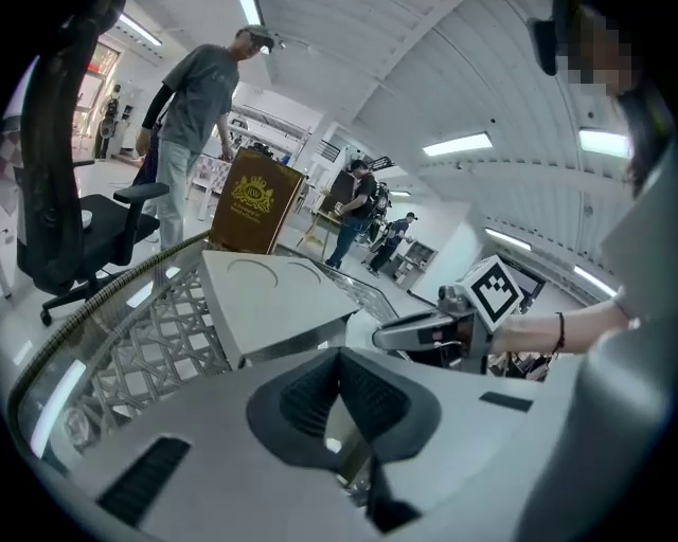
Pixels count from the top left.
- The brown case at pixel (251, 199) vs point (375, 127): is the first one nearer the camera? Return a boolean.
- true
